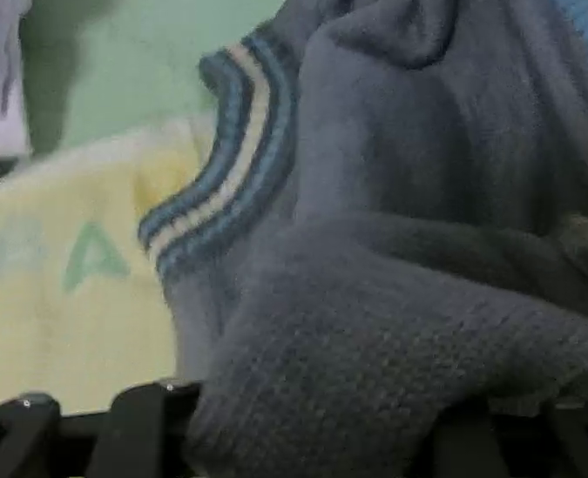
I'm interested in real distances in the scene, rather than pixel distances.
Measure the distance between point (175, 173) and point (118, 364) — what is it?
0.108m

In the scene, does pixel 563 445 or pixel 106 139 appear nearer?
pixel 563 445

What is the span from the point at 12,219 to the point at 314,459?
29.3 cm

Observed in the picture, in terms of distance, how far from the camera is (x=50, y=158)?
357 mm

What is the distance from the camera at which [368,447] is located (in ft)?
0.301

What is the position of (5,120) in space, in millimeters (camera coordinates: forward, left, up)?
(328, 159, 64)

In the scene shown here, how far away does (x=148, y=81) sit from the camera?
381mm

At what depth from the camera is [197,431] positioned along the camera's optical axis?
9.7 centimetres

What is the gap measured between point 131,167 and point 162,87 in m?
0.061

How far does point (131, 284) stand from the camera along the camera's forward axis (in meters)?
0.306

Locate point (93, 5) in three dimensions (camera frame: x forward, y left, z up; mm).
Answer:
(432, 145, 167)

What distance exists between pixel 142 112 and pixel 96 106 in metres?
0.033

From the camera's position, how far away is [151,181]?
1.110 feet

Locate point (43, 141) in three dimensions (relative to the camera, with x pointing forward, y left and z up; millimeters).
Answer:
(366, 150, 57)

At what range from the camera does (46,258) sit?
12.59 inches

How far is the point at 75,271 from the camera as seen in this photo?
12.33 inches

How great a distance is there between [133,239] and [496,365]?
253mm

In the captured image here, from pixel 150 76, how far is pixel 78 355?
0.596ft

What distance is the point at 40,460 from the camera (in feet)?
0.270
